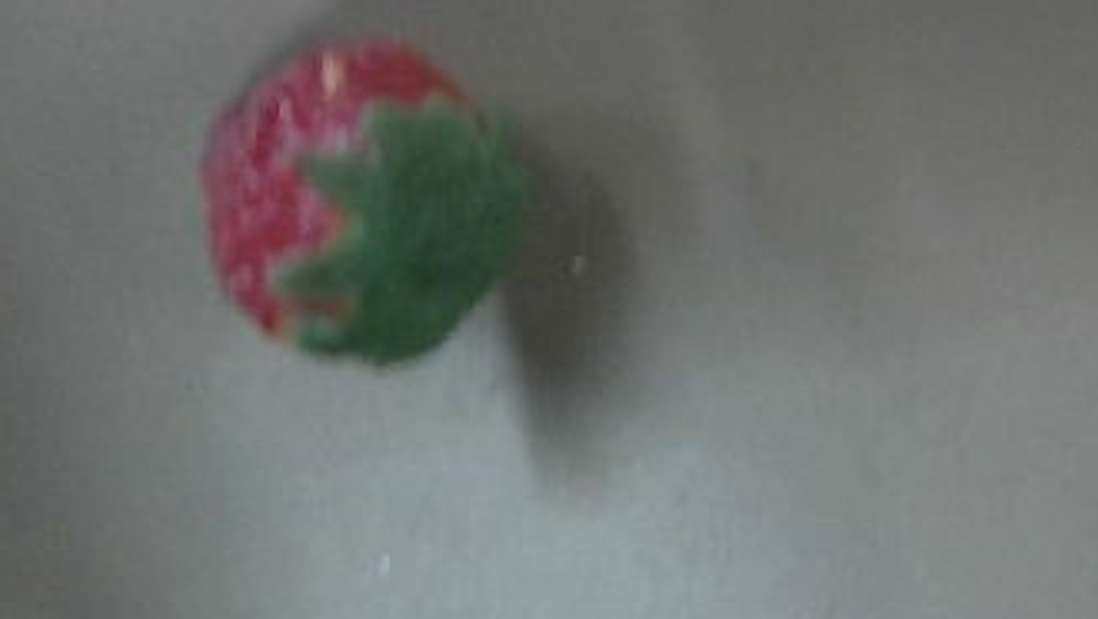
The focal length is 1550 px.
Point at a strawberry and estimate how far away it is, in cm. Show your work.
Pixel: (364, 191)
Edges: (243, 98), (470, 308)
Span in pixels = √((470 - 243)² + (308 - 98)²) = 309 px
Physical span ≈ 3.7 cm
Depth = focal length · physical span / span in pixels = 1550 · 3.7 / 309 = 18.6 cm
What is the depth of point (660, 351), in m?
0.19
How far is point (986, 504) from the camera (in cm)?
18.8
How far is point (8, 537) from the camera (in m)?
0.20
